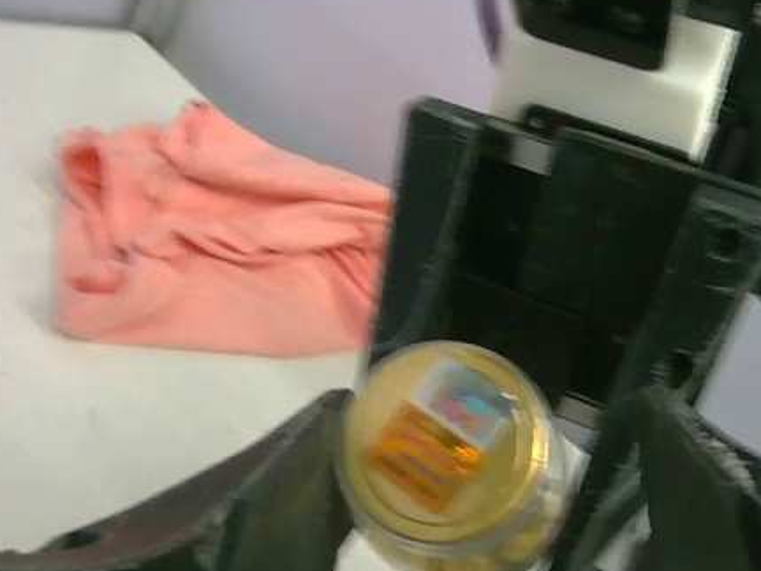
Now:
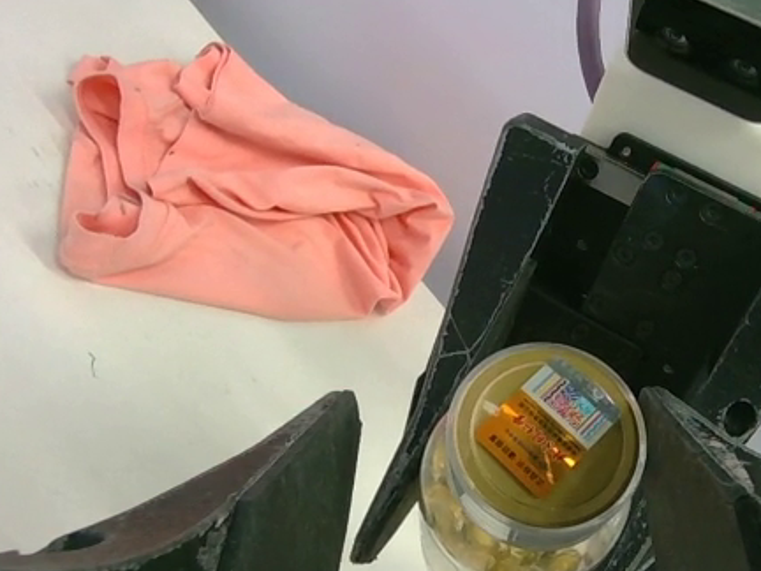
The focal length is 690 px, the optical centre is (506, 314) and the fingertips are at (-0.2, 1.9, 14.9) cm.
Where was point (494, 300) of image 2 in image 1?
[415, 286]
